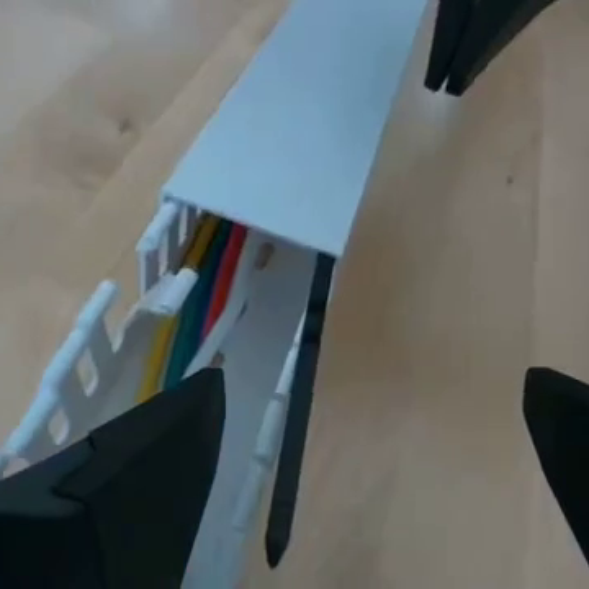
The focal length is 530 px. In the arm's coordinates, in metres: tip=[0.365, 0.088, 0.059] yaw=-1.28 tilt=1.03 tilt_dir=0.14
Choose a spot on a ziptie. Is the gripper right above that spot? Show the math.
Ziptie: pixel (296, 408)
Going straight down, the gripper lands at: (325, 482)
Offset right in the image: about -0.017 m
Offset up in the image: about 0.000 m
Image right, in the arm's axes = (cos(yaw), sin(yaw)) = (cos(-1.28), sin(-1.28)) = (0.287, -0.958)
Image up, in the arm's axes = (-sin(yaw), cos(yaw)) = (0.958, 0.287)
Move = offset right * image right + offset up * image up = -0.017 * (0.287, -0.958) + 0.000 * (0.958, 0.287) = (-0.005, 0.016) m
New position = tip + move = (0.365, 0.088) + (-0.005, 0.016) = (0.360, 0.104) m
Length of the move = sqrt((-0.005)^2 + 0.016^2) = 0.017 m
Lined up (within 0.02 m)? 0.017 < 0.02, so yes
